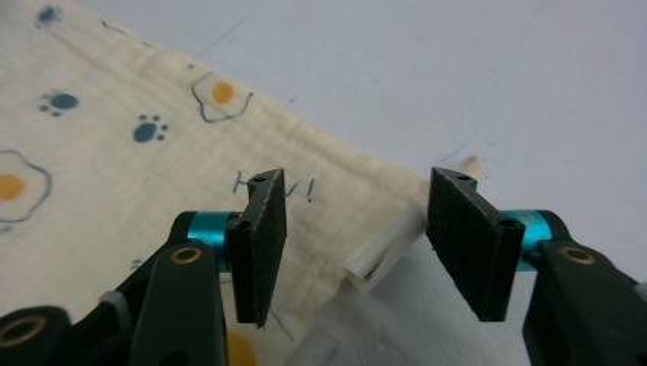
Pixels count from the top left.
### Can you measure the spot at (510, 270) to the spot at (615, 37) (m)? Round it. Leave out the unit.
0.18

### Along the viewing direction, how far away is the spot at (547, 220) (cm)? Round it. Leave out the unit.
8

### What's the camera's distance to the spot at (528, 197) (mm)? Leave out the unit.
124

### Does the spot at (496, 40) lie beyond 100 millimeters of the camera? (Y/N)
Y.

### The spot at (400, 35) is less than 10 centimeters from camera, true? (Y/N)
N.

